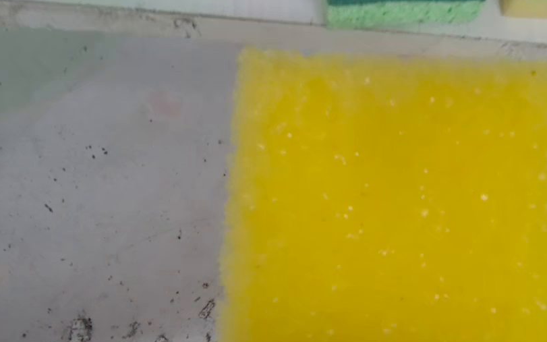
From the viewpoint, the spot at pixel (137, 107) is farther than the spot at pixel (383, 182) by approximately 195 mm.
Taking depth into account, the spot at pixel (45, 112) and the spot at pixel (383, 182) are 237 mm apart.
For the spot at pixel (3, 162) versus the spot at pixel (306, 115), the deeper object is the spot at pixel (3, 162).
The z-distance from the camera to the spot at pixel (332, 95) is 85 mm.
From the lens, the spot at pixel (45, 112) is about 277 mm away.
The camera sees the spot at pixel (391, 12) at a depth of 196 mm.
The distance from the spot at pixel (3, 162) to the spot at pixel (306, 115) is 227 mm.
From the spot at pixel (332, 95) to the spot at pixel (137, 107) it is 206 mm.
